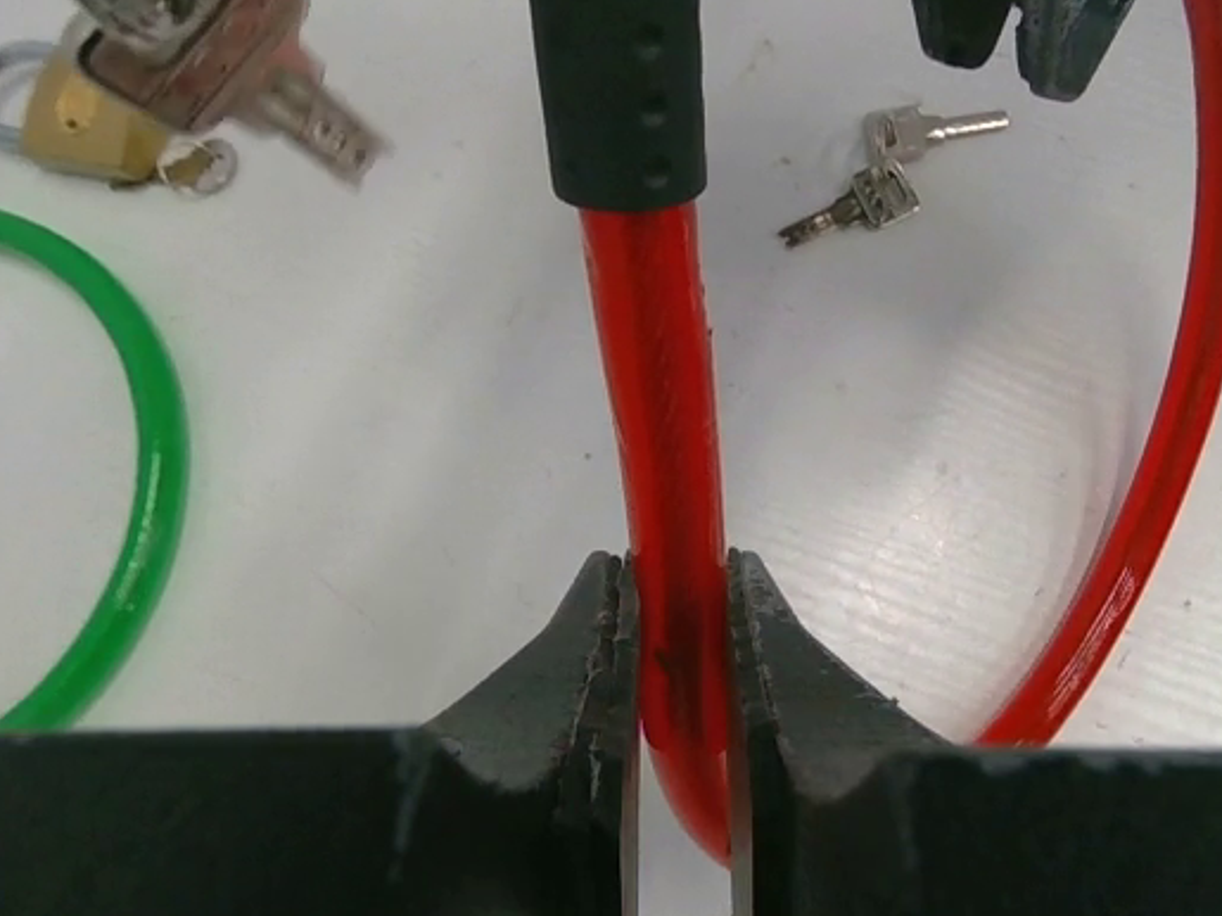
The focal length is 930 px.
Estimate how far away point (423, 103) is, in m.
0.299
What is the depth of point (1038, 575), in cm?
23.8
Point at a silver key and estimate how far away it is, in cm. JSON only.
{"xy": [902, 134], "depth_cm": 27.3}
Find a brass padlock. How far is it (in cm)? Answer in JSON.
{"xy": [79, 131], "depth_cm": 29.3}
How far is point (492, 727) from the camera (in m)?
0.079
